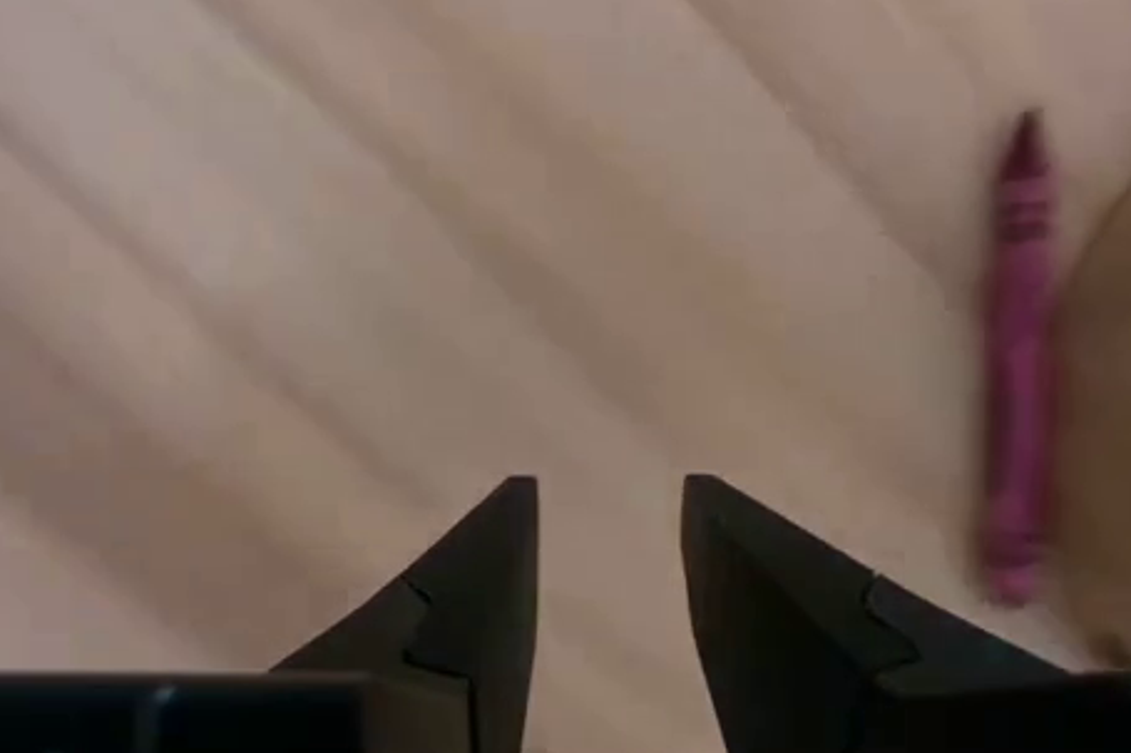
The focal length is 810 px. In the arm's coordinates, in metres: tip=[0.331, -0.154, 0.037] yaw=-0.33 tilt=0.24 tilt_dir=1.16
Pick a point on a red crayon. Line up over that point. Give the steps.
Red crayon: pixel (1025, 202)
Where the gripper would land: (592, 436)
Gap right in the picture: about 0.080 m
Gap up in the picture: about 0.043 m
Picture right, in the arm's axes = (cos(yaw), sin(yaw)) = (cos(-0.33), sin(-0.33)) = (0.946, -0.324)
Picture up, in the arm's axes = (-sin(yaw), cos(yaw)) = (0.324, 0.946)
Move = gap right * picture right + gap up * picture up = 0.080 * (0.946, -0.324) + 0.043 * (0.324, 0.946) = (0.090, 0.015) m
New position = tip + move = (0.331, -0.154) + (0.090, 0.015) = (0.421, -0.139) m
Length of the move = sqrt(0.090^2 + 0.015^2) = 0.091 m
Lined up already (within 0.02 m)? 0.091 >= 0.02, so no
